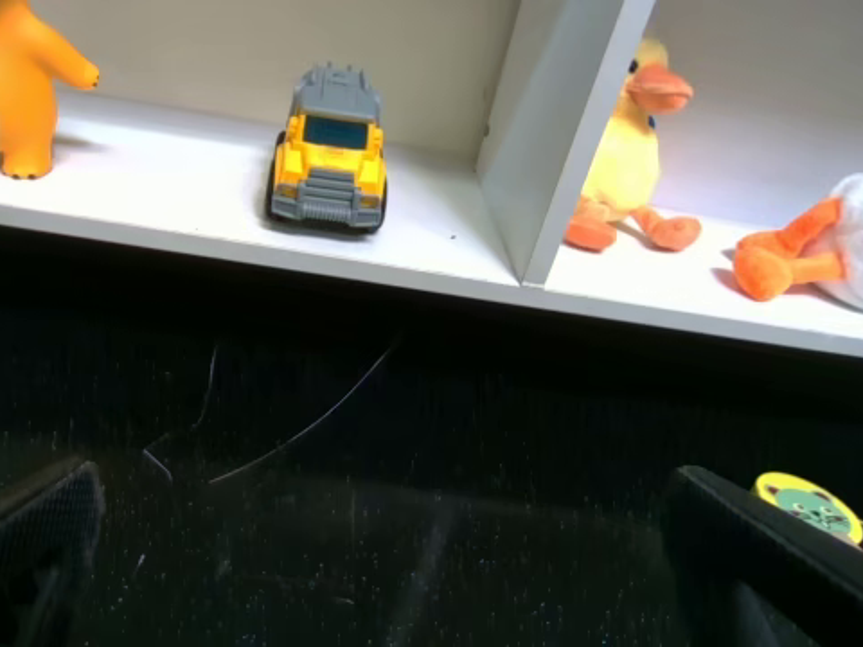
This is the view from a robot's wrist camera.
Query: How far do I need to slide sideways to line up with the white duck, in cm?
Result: 29.1 right
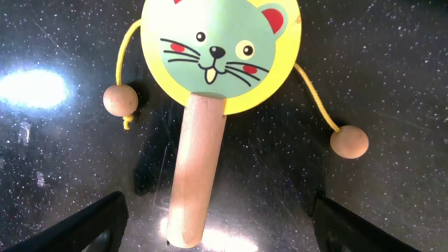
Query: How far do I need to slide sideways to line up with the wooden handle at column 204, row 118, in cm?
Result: 0.8 left
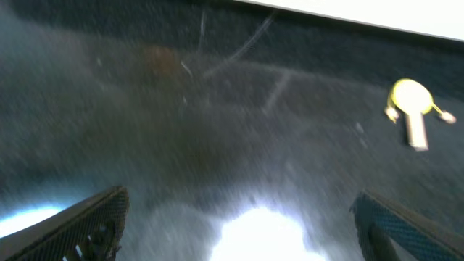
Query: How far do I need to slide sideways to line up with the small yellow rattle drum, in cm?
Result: 27.5 right
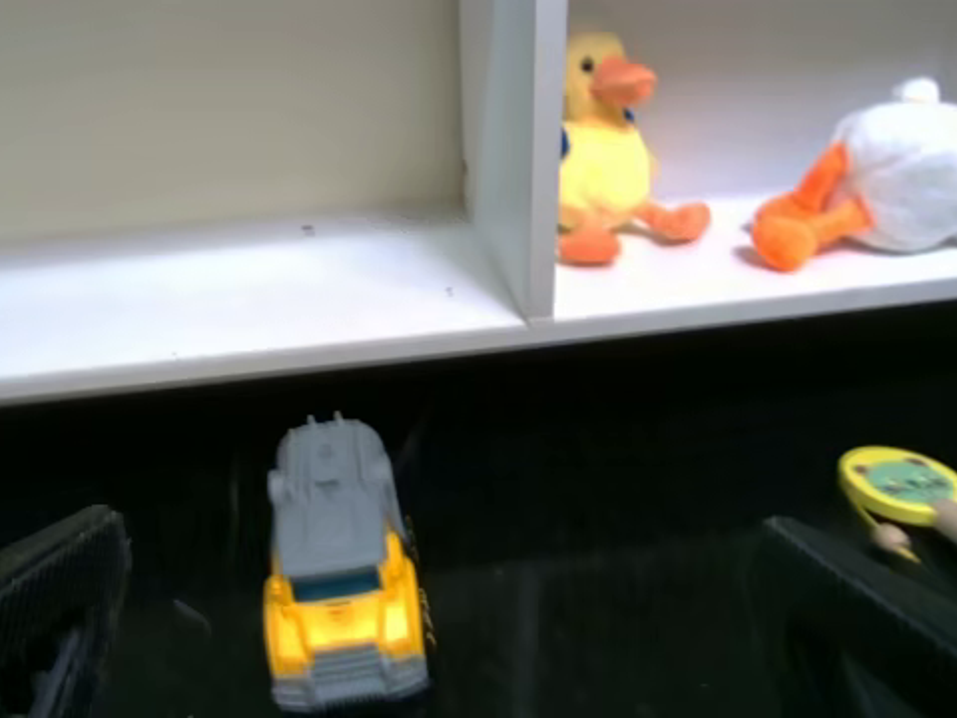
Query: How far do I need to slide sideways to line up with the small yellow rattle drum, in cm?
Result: 24.4 right
